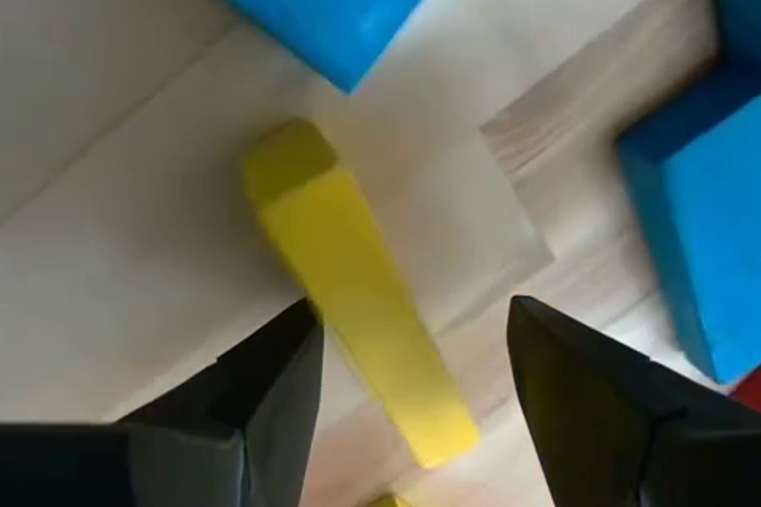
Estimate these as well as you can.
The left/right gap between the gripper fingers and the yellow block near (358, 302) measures 1.2 cm left.
